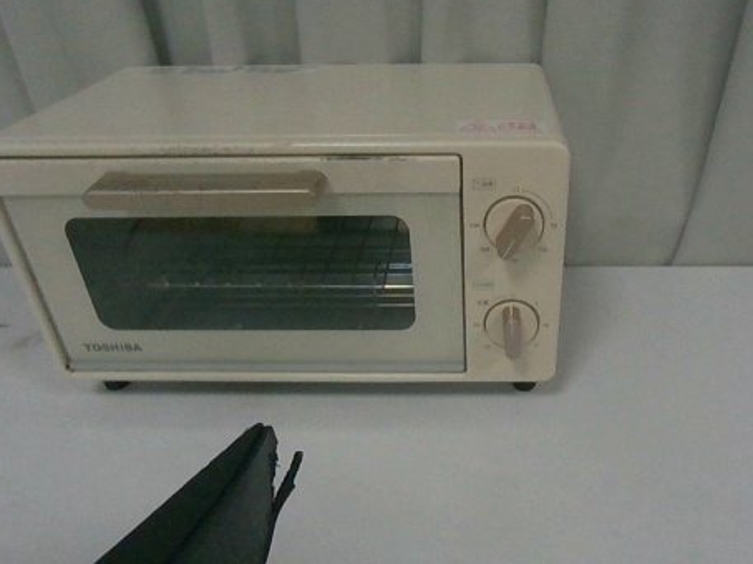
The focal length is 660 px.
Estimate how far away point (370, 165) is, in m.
0.38
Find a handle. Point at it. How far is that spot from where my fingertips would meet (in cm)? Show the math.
Where the fingertips would meet: pixel (515, 428), depth ~ 10.0 cm
Handle: pixel (184, 193), depth ~ 36.9 cm
Ahead = object depth - fingertip depth = 36.9 - 10.0 = 26.9 cm
Right of the fingertips ~ -16.4 cm
Down from the fingertips ~ -7.1 cm
Total distance = sqrt(ahead**2 + right**2 + down**2) = sqrt(26.9**2 + (-16.4)**2 + (-7.1)**2) = 32.3 cm
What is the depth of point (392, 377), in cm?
45.7
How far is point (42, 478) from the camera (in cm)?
42.8
